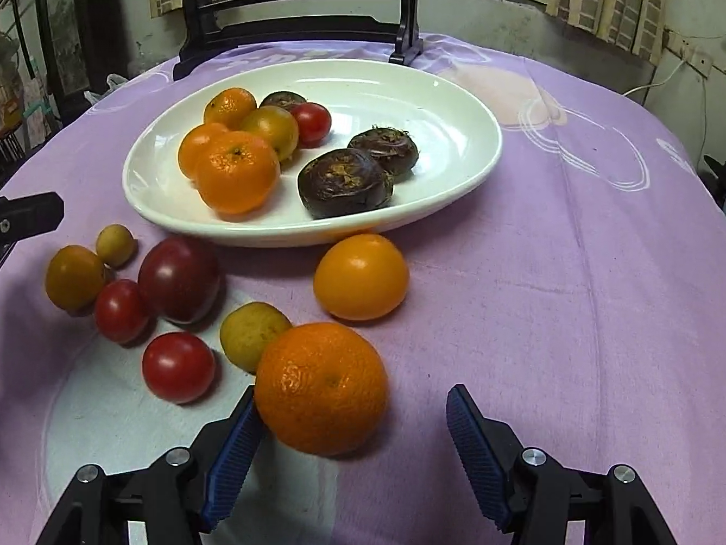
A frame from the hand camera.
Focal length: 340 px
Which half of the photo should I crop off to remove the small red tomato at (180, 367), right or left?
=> left
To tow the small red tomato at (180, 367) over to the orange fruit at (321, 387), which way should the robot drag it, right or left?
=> right
